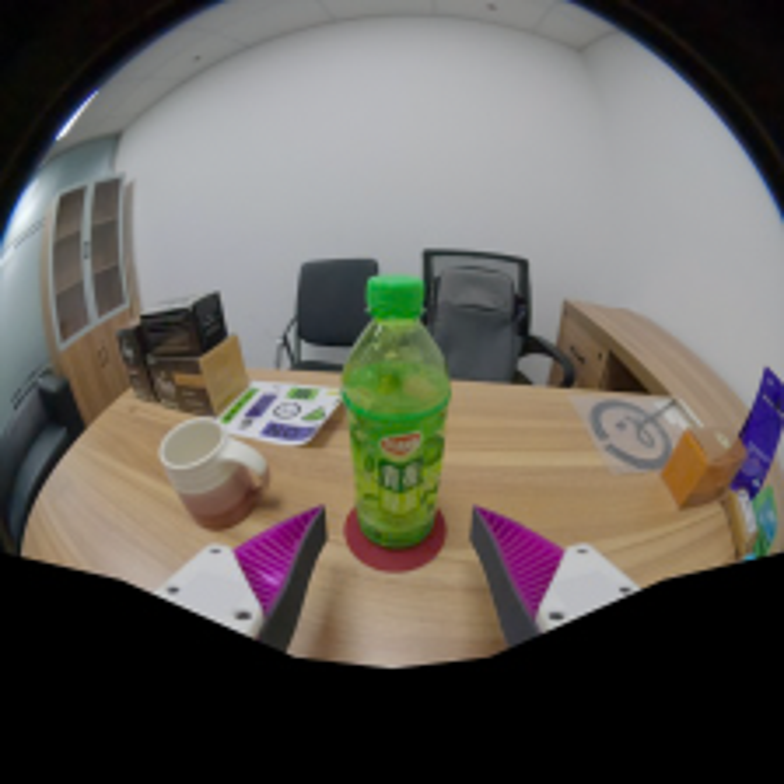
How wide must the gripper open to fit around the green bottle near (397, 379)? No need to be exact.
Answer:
The green bottle near (397, 379): about 0.05 metres.
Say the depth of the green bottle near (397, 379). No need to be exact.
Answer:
I'd estimate 0.15 metres.
